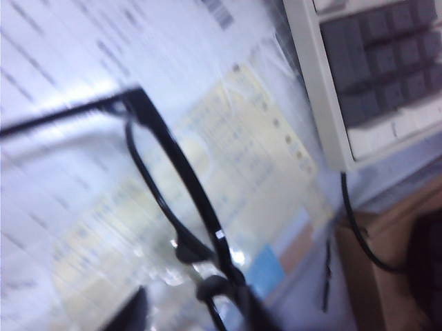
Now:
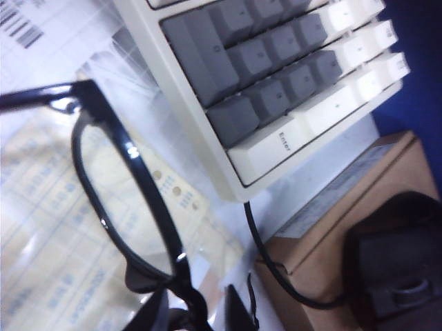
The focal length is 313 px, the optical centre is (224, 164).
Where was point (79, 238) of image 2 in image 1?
[234, 173]
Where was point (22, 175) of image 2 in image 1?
[210, 120]
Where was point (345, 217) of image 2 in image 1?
[420, 206]
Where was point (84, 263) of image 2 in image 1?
[235, 190]
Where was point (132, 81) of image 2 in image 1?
[282, 65]
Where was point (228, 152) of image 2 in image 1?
[348, 131]
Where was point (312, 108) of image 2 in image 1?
[420, 108]
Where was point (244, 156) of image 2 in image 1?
[361, 136]
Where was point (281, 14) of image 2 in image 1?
[410, 28]
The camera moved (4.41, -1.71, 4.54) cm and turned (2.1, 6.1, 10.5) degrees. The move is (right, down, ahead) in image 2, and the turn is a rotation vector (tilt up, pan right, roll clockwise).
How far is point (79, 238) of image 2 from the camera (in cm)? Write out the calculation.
Same point in image 1: (234, 173)
Lens distortion: small
Without the rotation = (234, 173) rotated by (-2.1, -6.1, -10.5) degrees = (203, 186)
Disparity in x = 203 - 79 = 124 px
Pixels from centre = 203 - 224 = -21 px
Depth = (focal length × move right - pixels from centre × move ahead) / disparity = (313 × 4.41 - (-21) × 4.54) / 124 = (1380.33 - (-95.34)) / 124 = 1475.67 / 124 = 11.9 cm
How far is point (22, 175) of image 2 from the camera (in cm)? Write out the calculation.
Same point in image 1: (210, 120)
Lens distortion: small
Without the rotation = (210, 120) rotated by (-2.1, -6.1, -10.5) degrees = (170, 138)
Disparity in x = 170 - 22 = 148 px
Pixels from centre = 170 - 224 = -54 px
Depth = (focal length × move right - pixels from centre × move ahead) / disparity = (313 × 4.41 - (-54) × 4.54) / 148 = (1380.33 - (-245.16)) / 148 = 1625.49 / 148 = 11.0 cm
